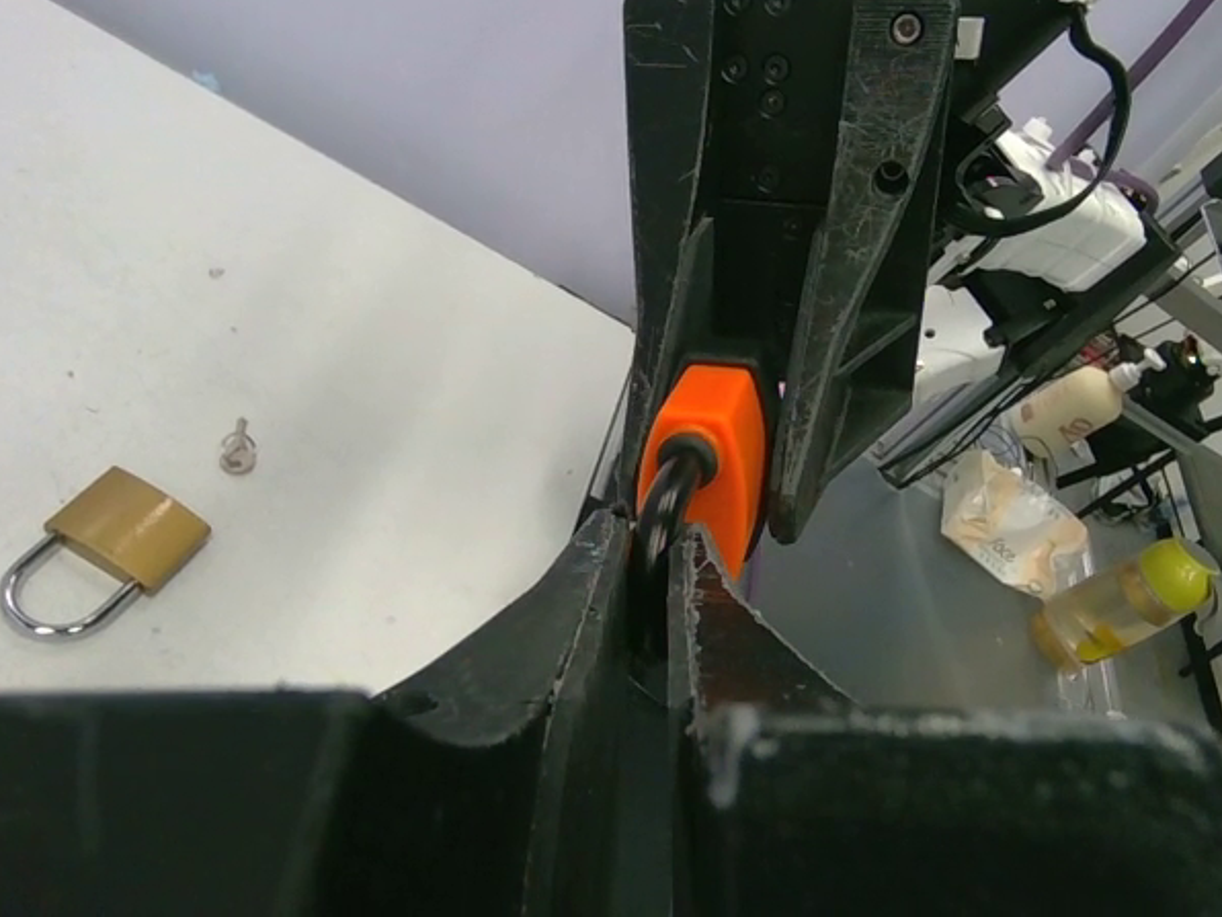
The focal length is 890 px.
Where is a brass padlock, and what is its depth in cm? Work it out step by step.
Pixel: (121, 522)
Endpoints: (52, 517), (133, 598)
Apparent size = √((133 - 52)² + (598 - 517)²) = 115 px
True size ≈ 6.2 cm
Depth = focal length · true size / apparent size = 890 · 6.2 / 115 = 48.0 cm
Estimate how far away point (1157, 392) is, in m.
1.331
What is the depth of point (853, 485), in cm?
87.6
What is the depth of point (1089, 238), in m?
0.469
